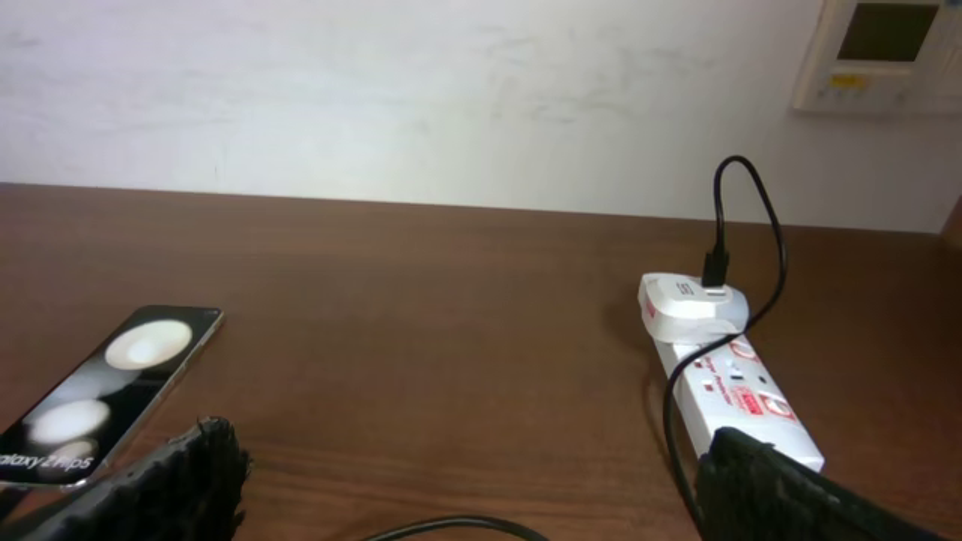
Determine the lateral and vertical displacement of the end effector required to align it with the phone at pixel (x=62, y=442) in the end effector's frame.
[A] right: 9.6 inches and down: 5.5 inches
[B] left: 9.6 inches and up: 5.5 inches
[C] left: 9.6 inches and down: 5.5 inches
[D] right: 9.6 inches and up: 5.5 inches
C
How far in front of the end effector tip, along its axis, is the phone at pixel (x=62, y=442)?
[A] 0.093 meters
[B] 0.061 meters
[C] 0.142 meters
C
